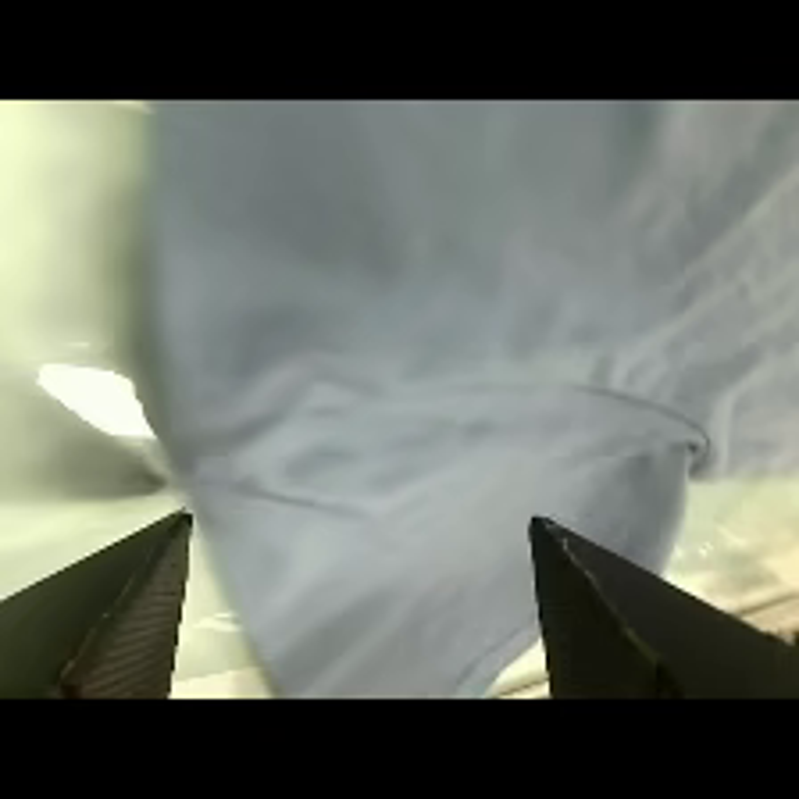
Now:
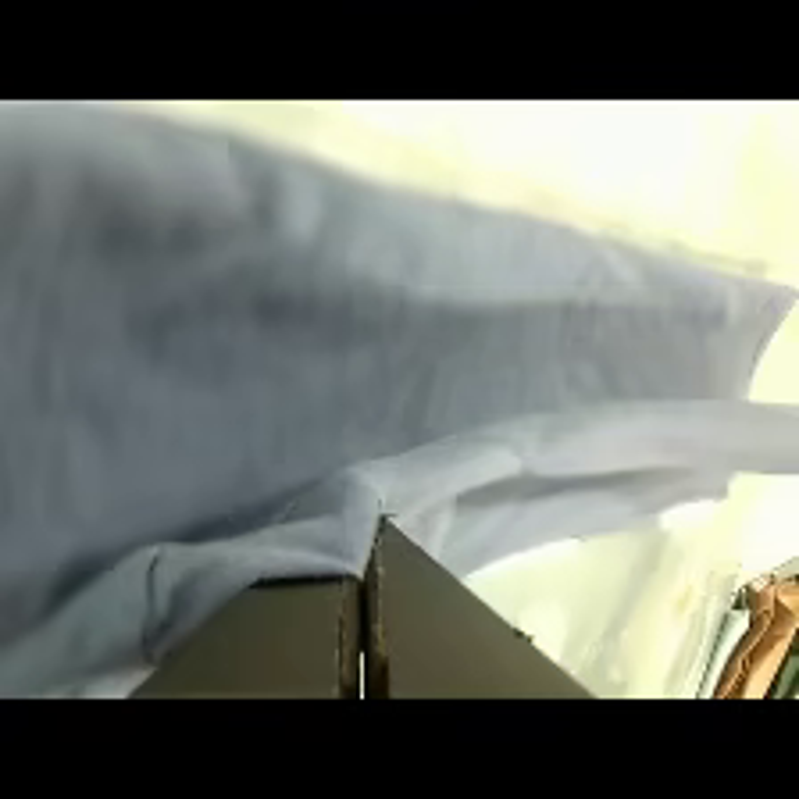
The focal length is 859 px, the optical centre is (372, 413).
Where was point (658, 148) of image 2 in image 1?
out of view
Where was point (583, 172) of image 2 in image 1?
out of view
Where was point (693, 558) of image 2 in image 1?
out of view
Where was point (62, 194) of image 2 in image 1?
out of view
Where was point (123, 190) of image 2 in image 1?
out of view
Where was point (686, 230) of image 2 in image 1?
out of view
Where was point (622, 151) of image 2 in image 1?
out of view
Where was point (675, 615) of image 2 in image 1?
out of view
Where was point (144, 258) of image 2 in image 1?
out of view
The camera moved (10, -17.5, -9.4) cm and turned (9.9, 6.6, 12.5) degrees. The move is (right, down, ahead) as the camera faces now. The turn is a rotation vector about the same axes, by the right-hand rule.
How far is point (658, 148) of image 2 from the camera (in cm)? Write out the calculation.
Match in image 1: out of view, so can't triangulate
Estimated depth ≈ 43.4 cm
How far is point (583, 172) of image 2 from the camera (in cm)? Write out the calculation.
Match in image 1: out of view, so can't triangulate
Estimated depth ≈ 38.6 cm
